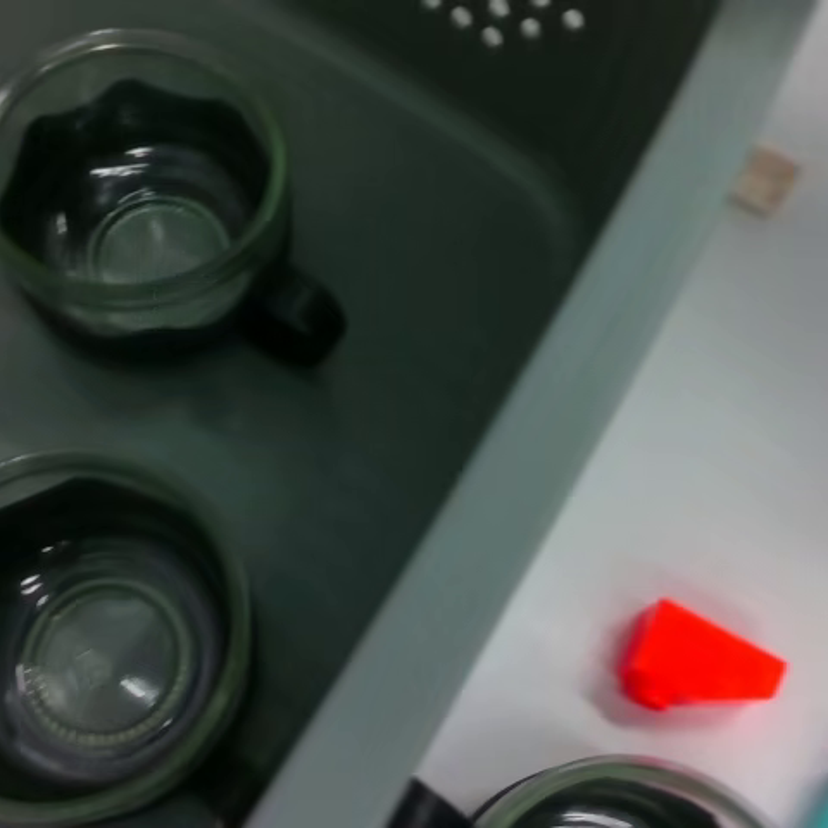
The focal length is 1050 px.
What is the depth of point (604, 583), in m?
0.268
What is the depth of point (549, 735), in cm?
25.4
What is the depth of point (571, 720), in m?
0.256
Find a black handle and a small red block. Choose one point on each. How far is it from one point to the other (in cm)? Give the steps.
Black handle: at (292, 318), depth ≈ 26.5 cm
Small red block: at (683, 659), depth ≈ 24.7 cm
Gap in the image plane ≈ 12.3 cm
Depth gap = 26.5 - 24.7 = 1.8 cm
Distance = sqrt(gap in the image plane^2 + depth gap^2) = sqrt(12.3^2 + 1.8^2) = 12.4 cm
